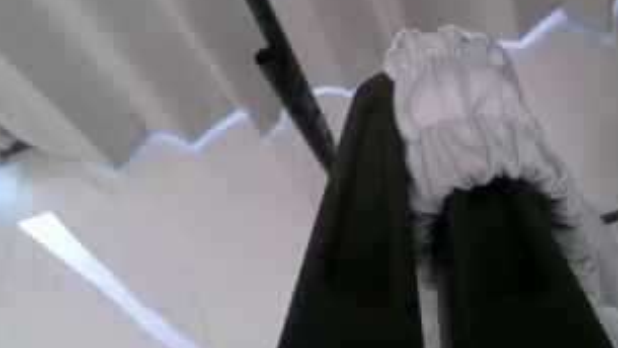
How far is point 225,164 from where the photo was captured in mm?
1594

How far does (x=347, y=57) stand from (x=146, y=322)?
722 millimetres

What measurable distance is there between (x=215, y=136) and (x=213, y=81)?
0.549ft

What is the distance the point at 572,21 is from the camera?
1463 millimetres

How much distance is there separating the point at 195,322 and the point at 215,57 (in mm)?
556

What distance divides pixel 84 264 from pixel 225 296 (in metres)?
0.387

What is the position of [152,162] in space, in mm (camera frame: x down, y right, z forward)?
(-31, -385, 1674)

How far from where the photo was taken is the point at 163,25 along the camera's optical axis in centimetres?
138.6

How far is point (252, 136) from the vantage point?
5.288ft

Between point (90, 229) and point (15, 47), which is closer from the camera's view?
point (15, 47)

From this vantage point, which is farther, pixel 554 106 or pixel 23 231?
pixel 23 231

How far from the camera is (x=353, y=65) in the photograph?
1.523 metres

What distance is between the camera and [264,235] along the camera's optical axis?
1459mm

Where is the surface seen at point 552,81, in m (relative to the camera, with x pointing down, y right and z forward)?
(-0.204, 0.540, 1.414)

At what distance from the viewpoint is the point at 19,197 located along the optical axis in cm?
175.5

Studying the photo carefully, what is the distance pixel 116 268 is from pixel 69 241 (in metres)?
0.166

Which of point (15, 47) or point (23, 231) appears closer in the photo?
point (15, 47)

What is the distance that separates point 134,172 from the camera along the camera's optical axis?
1677 millimetres

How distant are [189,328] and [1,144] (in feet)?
2.513

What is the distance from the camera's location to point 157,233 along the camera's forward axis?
5.112ft

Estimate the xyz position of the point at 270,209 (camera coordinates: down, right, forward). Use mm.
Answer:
(76, -82, 1488)
